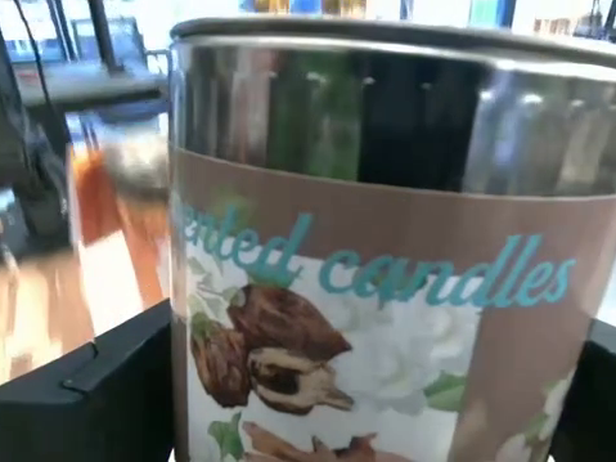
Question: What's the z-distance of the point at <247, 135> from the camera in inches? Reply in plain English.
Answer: The camera sees the point at <247, 135> at a depth of 2.0 inches.

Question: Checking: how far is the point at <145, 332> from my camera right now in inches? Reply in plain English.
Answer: From the viewpoint of this photo, the point at <145, 332> is 3.1 inches away.

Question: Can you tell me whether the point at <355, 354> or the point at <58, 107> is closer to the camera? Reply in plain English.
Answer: Comparing the point at <355, 354> and the point at <58, 107>, the smaller distance from the camera belongs to the point at <355, 354>.

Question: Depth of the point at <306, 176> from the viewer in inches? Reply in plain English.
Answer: From the look of it, the point at <306, 176> is 1.9 inches from the camera.

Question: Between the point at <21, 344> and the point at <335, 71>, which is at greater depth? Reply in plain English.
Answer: When the point at <21, 344> and the point at <335, 71> are compared by camera distance, the farther is the point at <21, 344>.

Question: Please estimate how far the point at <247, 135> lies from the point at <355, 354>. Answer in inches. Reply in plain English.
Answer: The actual distance between the point at <247, 135> and the point at <355, 354> is close to 1.2 inches.

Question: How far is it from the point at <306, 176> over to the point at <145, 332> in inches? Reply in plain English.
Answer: distance from the point at <306, 176> to the point at <145, 332> is roughly 1.9 inches

